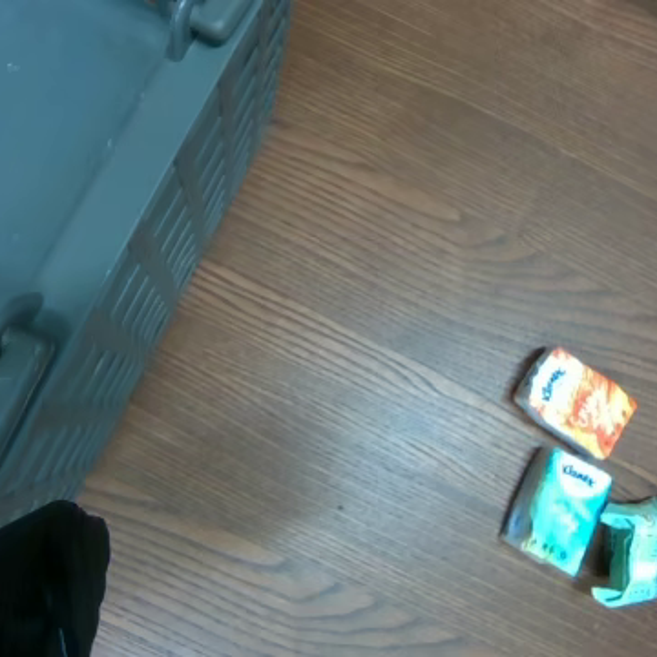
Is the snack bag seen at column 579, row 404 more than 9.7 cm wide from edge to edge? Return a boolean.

False

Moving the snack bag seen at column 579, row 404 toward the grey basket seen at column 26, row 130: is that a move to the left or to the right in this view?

Left

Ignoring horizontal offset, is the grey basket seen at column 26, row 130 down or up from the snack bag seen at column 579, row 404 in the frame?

Up

